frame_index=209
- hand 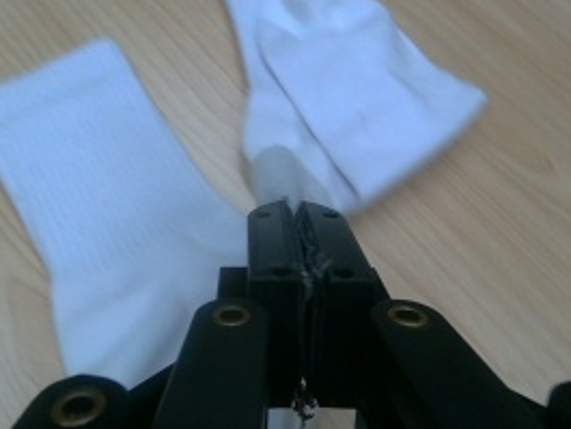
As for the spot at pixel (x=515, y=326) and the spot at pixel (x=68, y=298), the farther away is the spot at pixel (x=515, y=326).
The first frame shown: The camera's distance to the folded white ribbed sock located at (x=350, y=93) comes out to 0.207 m.
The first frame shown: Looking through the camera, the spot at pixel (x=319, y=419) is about 0.168 m away.
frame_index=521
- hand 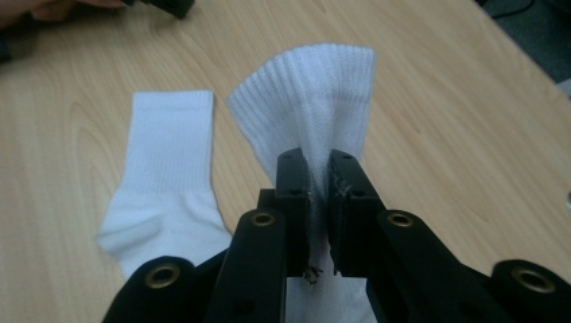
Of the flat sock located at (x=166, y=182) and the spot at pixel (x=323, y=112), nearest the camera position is the spot at pixel (x=323, y=112).
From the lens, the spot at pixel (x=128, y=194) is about 0.235 m away.
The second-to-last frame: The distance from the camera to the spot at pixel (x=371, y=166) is 0.192 m.
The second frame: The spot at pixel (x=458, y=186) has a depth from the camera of 0.271 m.
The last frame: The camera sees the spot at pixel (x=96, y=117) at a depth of 0.259 m.
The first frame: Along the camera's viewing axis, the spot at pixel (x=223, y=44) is 0.231 m out.
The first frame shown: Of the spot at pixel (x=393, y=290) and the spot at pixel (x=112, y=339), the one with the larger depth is the spot at pixel (x=393, y=290).
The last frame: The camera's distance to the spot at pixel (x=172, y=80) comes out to 0.283 m.
